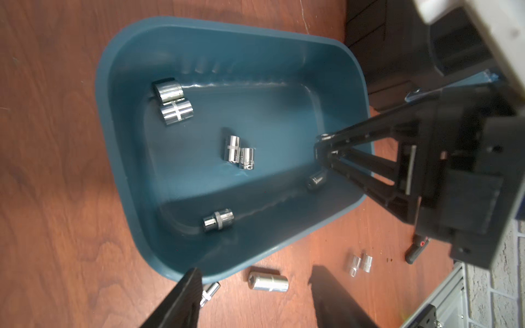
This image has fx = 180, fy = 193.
Measured left/right from the fingertips, the short socket @ x=247, y=152 sits 1.3 centimetres to the left.
The axial distance from the jaws to the short socket @ x=247, y=152 is 11.7 centimetres.
